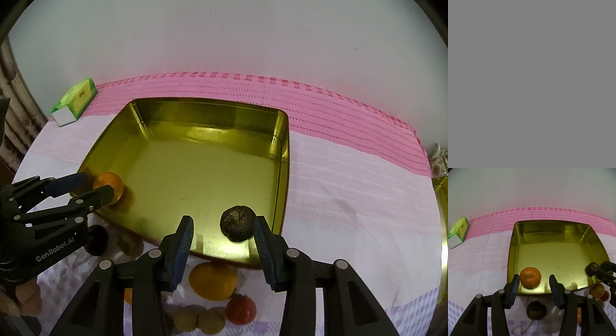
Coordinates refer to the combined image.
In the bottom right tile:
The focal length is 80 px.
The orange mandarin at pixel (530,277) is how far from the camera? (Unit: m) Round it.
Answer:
Depth: 0.13 metres.
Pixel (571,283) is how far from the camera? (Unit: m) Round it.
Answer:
Depth: 0.15 metres.
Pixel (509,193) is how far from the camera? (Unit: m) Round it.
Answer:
Depth: 0.26 metres.
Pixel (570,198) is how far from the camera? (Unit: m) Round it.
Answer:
Depth: 0.28 metres.
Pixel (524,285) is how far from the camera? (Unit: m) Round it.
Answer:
Depth: 0.13 metres.
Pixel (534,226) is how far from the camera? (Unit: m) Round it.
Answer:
Depth: 0.21 metres.
